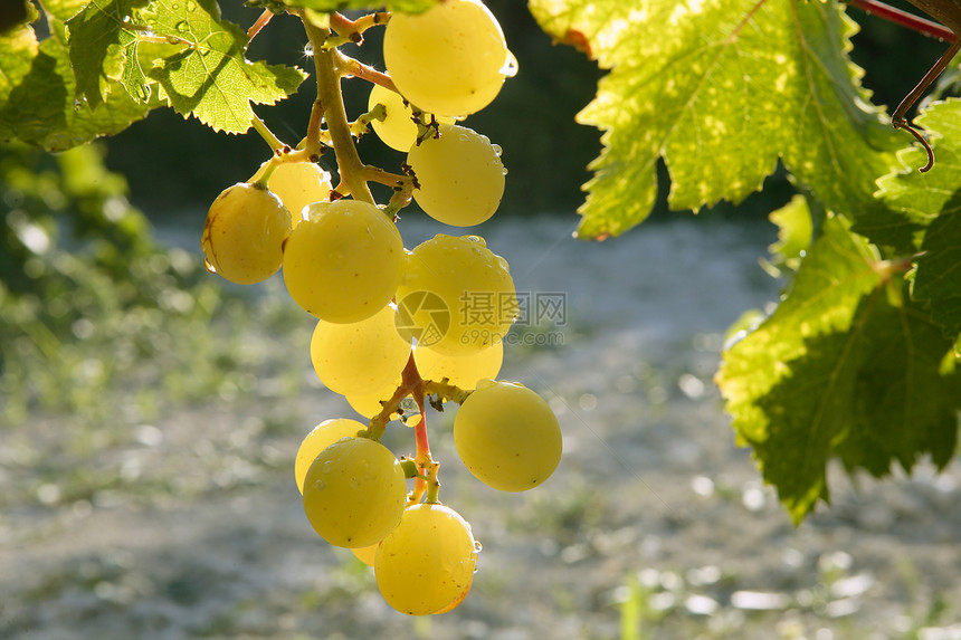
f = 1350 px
Prompt: In the real world, how wide is the ripe green grape seen at (343, 260)? (Unit: centimetres) Format: JSON
Response: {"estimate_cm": 1.9}

Prompt: If you stretched a string from the ripe green grape seen at (343, 260) straight to the grape stem seen at (335, 115), how long would it be? (Unit: centimetres) Format: JSON
Response: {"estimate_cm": 2.5}

Prompt: Please report the distance between the lens and the grape stem seen at (335, 115). (Unit: centimetres) Format: JSON
Response: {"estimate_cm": 21.8}

Prompt: Find the depth of the ripe green grape seen at (343, 260). (Unit: centimetres) Format: JSON
Response: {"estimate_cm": 21.0}

